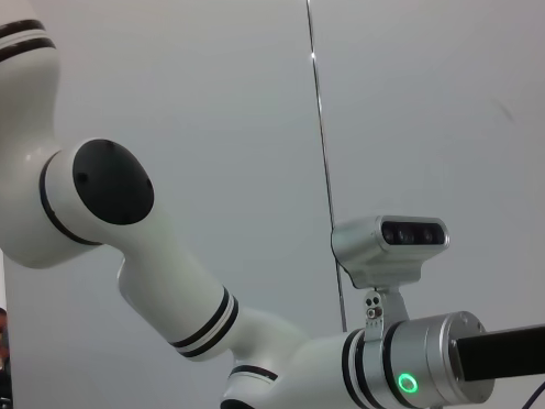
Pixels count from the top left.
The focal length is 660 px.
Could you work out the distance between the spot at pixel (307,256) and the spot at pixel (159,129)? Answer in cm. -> 24.2 centimeters
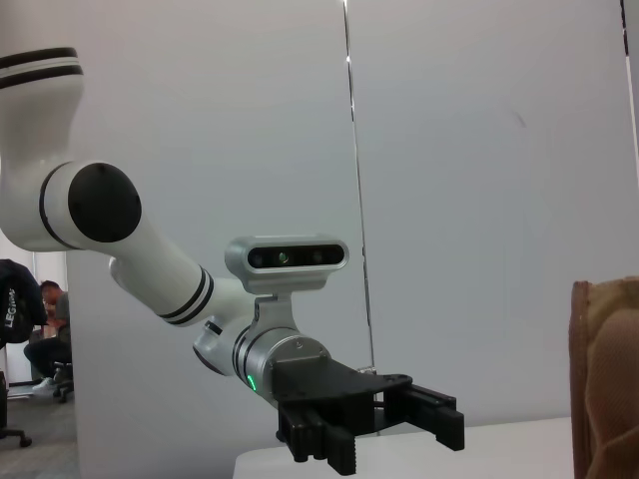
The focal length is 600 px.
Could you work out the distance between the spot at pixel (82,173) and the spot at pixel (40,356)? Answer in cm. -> 412.0 centimeters
